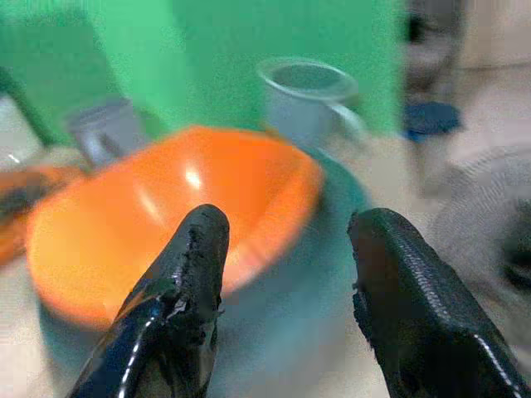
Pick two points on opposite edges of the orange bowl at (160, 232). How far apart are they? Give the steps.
Real size: about 18.4 cm
Opposite edges: (37, 290), (313, 161)
Apparent size = sqrt((313 - 37)^2 + (290 - 161)^2) = 305 px
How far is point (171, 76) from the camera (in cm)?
40.1
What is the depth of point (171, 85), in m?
0.408
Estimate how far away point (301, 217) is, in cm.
19.8
